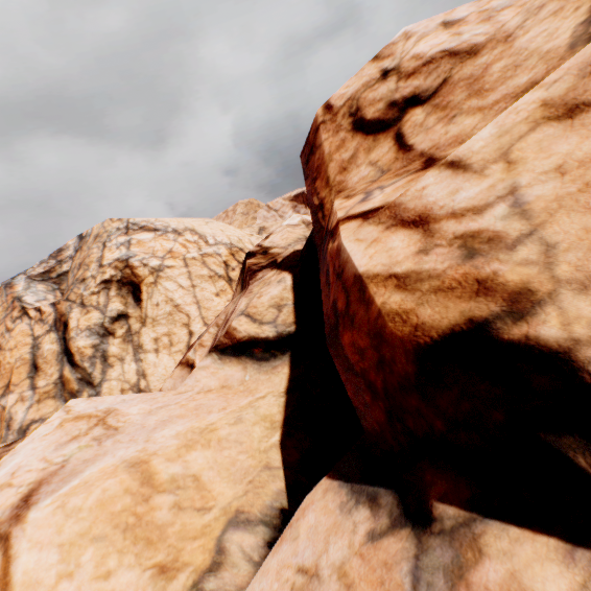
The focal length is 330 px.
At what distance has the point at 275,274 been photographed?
24.1 ft

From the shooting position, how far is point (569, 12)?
3.60 metres

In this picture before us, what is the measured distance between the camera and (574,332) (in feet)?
6.03

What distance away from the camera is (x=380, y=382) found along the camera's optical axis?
8.89 ft

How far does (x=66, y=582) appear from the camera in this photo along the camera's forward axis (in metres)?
3.19

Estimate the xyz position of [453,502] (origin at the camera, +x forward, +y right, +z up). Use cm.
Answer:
(218, 102, -134)

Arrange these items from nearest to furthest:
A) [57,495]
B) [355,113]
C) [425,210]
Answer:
1. [425,210]
2. [57,495]
3. [355,113]

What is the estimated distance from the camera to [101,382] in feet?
48.0

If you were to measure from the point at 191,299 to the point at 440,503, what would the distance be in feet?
50.7

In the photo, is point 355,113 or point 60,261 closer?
point 355,113

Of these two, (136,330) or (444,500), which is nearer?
(444,500)

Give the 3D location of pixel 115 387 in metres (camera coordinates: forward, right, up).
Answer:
(14.55, -8.04, -4.12)

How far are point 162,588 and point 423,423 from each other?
3.10 metres

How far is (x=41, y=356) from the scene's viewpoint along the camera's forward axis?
15.2m

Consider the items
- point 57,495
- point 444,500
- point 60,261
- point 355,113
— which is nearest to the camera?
point 444,500

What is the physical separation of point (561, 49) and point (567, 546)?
167 inches

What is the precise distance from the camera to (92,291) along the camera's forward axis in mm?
15938

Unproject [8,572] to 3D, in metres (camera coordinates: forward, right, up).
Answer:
(3.18, -2.84, -2.75)

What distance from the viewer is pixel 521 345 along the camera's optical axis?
1.94m

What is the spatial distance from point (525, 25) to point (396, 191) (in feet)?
8.09

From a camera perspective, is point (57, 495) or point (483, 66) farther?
point (483, 66)

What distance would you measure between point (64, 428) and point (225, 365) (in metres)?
2.66

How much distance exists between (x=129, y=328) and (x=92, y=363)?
2.18 m
